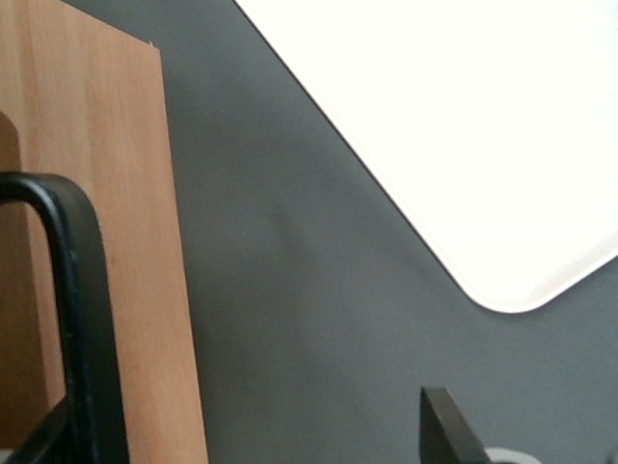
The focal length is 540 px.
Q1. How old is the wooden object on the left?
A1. The photo doesn't show how old it is, so I can't tell.

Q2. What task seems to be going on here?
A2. The gripper may be about to pull or move something on the table, but one photo doesn't make the task certain.

Q3. Depth to the spot at pixel <100, 160>, please. Measure in mm.
A3. 212 millimetres

Q4. whats closer to the camera the spot at pixel <496, 295> or the handle near <86, 337>
A4. The handle near <86, 337>

Q5. The spot at pixel <135, 72> — depth, in mm?
A5. 249 millimetres

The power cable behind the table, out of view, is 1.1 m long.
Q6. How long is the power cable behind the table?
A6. 1.1 m

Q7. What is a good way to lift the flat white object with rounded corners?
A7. Hold it by its edges, keeping it level

